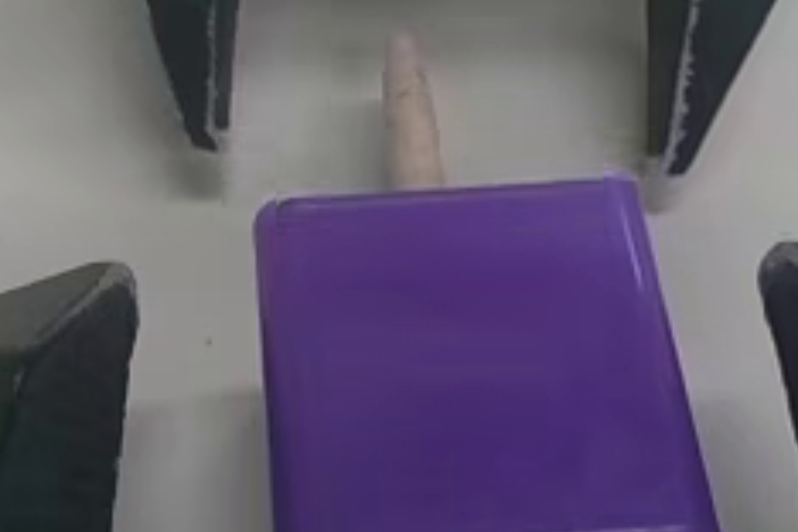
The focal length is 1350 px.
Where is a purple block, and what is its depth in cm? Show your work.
Position in the image: (472, 366)
Endpoints: (272, 455), (691, 425)
Size in the image = √((691 − 272)² + (455 − 425)²) = 420 px
Physical size ≈ 2.7 cm
Distance = focal length × physical size / size in the image = 1350 × 2.7 / 420 = 8.7 cm
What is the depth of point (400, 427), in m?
0.087
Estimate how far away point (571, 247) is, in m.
0.094
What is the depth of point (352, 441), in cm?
8.6
